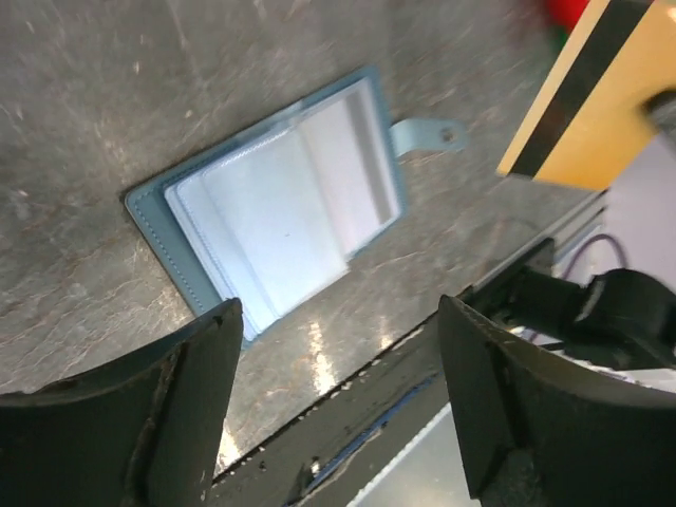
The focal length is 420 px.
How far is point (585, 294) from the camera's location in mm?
389

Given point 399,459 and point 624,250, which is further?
point 624,250

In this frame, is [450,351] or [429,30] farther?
[429,30]

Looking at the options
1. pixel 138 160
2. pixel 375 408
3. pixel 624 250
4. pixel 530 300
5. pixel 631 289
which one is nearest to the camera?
pixel 138 160

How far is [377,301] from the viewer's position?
306 mm

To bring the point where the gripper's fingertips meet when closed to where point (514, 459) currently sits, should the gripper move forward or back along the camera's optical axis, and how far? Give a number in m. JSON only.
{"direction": "back", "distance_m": 0.063}

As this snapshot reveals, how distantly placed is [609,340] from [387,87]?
0.931 ft

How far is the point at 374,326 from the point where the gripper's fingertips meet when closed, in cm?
16.8

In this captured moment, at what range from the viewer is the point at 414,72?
273 millimetres

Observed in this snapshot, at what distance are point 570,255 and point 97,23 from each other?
606mm

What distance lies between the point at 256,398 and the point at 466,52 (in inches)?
11.16

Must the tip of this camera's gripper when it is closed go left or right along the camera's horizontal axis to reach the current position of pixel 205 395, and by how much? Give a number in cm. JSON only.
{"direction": "left", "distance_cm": 3.7}

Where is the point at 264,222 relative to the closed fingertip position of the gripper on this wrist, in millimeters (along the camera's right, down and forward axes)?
(-39, -36, 62)

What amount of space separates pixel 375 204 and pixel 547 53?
10.67 inches

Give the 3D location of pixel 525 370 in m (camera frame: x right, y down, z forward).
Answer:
(0.037, 0.023, 0.083)

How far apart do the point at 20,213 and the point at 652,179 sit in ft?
2.331

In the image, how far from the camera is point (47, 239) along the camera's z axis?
0.512 ft

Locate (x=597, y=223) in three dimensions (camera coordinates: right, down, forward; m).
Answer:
(0.394, -0.049, 0.639)

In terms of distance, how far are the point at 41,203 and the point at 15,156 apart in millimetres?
18

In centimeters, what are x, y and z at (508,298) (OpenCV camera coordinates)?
(17.3, 4.6, 43.4)

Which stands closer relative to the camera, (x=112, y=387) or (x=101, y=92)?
(x=112, y=387)

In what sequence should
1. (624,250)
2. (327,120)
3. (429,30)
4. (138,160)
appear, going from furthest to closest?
(624,250)
(429,30)
(327,120)
(138,160)

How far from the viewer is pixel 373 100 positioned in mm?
250

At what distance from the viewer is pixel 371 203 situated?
26.4cm

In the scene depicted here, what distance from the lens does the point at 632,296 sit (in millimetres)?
356

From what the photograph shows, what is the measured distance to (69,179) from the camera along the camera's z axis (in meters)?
0.157

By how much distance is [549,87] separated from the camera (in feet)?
0.520
